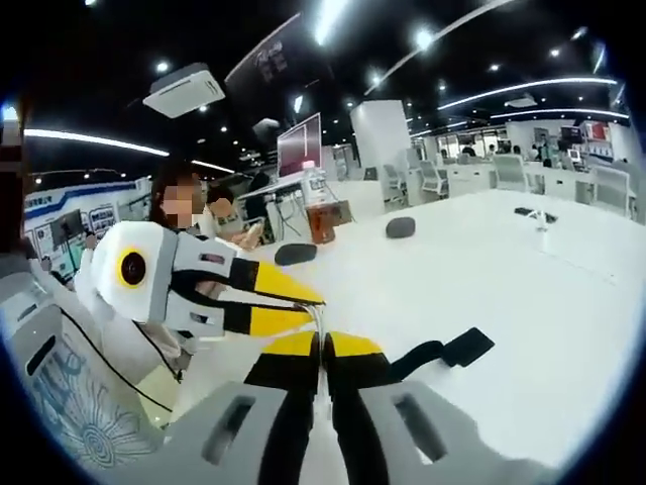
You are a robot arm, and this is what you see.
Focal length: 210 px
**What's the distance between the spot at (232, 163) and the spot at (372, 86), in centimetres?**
approximately 398.3 centimetres

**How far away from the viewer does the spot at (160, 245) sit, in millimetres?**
approximately 131 millimetres

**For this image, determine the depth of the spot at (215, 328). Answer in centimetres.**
approximately 13.5 centimetres

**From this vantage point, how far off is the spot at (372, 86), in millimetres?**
approximately 3535 millimetres

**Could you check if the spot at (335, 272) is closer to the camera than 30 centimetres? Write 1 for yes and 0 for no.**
0

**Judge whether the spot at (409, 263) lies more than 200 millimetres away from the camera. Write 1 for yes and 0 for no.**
1

